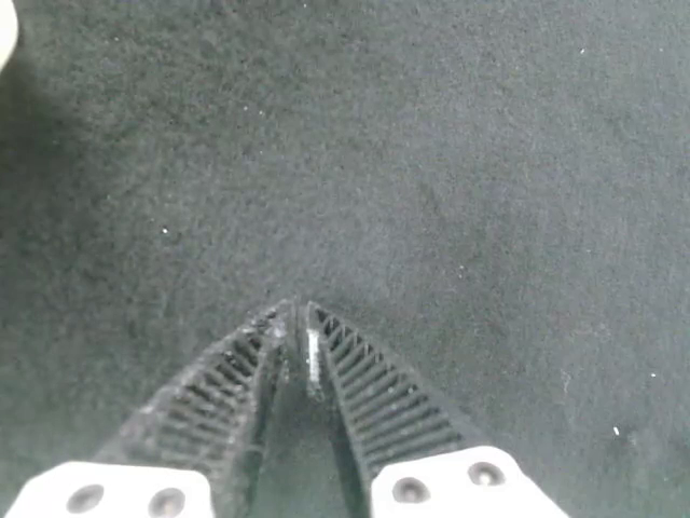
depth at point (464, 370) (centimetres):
16.5
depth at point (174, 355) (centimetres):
13.6
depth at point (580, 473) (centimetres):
17.5
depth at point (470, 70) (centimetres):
18.4
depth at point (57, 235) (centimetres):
13.1
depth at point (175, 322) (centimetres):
13.7
